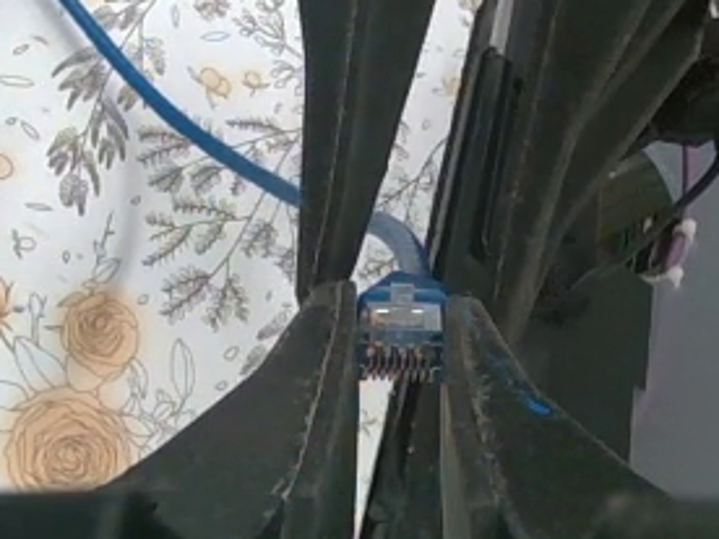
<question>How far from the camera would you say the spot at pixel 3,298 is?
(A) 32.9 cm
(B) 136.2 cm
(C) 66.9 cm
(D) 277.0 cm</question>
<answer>A</answer>
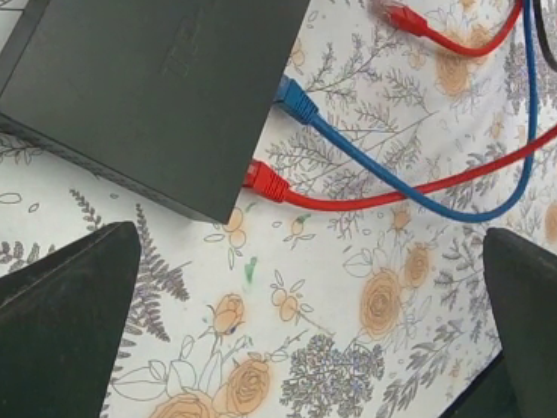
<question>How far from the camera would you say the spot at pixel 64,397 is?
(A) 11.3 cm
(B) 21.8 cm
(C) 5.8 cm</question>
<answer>A</answer>
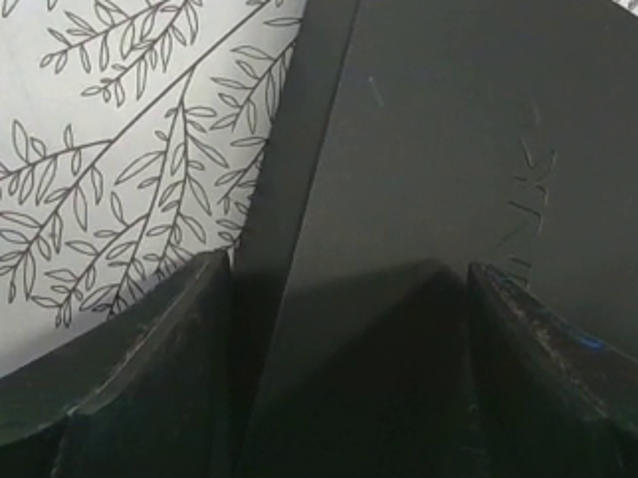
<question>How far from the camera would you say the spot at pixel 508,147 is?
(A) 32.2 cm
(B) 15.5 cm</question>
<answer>B</answer>
